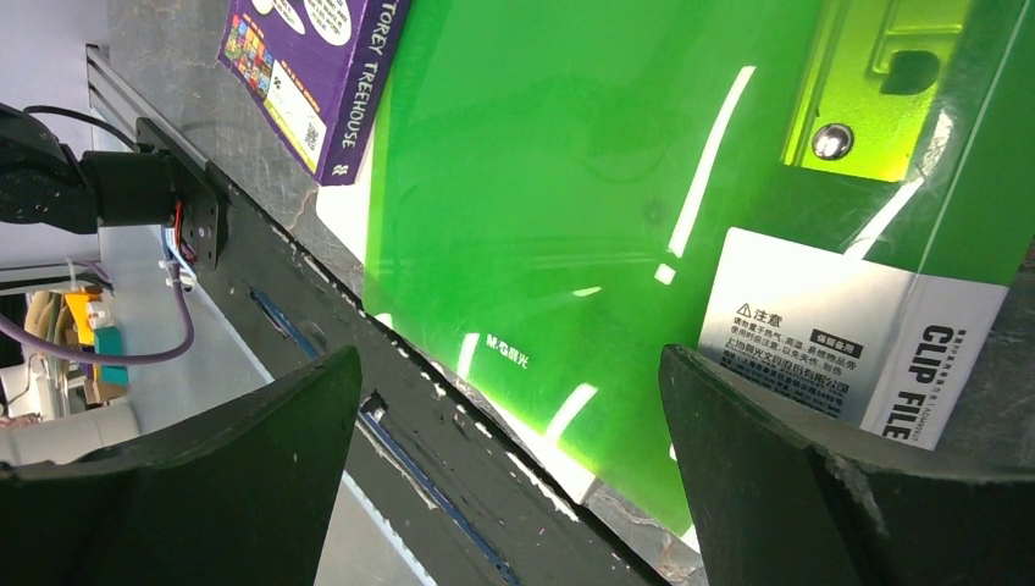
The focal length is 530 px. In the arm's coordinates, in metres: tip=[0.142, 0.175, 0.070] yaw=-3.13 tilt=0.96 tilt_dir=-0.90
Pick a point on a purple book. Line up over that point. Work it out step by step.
Purple book: pixel (306, 49)
Spot straight below the gripper: (587, 328)
Offset right in the picture ≈ -0.165 m
Offset up in the picture ≈ 0.117 m
Picture right, in the arm's axes = (cos(yaw), sin(yaw)) = (cos(-3.13), sin(-3.13)) = (-1.000, -0.012)
Picture up, in the arm's axes = (-sin(yaw), cos(yaw)) = (0.012, -1.000)
Move = offset right × picture right + offset up × picture up = -0.165 × (-1.000, -0.012) + 0.117 × (0.012, -1.000) = (0.166, -0.115) m
New position = tip + move = (0.142, 0.175) + (0.166, -0.115) = (0.308, 0.060) m
Length of the move = √(0.166² + (-0.115)²) = 0.202 m
Lined up to begin with (within 0.02 m)? 0.202 ≥ 0.02, so no
